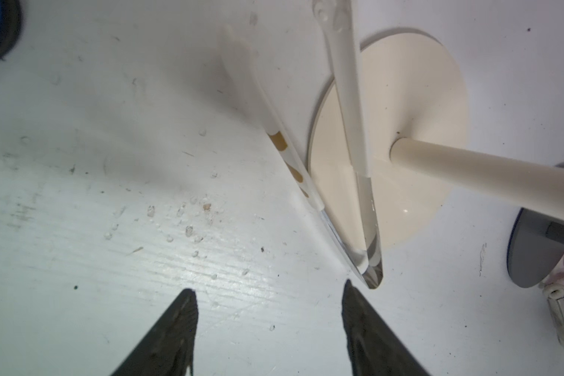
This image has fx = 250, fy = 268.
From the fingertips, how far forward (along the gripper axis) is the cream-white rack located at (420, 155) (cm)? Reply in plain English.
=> Along the gripper's pointing direction, the cream-white rack located at (420, 155) lies ahead of the fingertips by 7.3 centimetres.
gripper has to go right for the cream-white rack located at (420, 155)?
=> Yes
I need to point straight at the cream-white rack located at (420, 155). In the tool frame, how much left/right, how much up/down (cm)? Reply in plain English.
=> To center the cream-white rack located at (420, 155) on the tool axis, the gripper moves 9.0 centimetres right and 2.2 centimetres up.
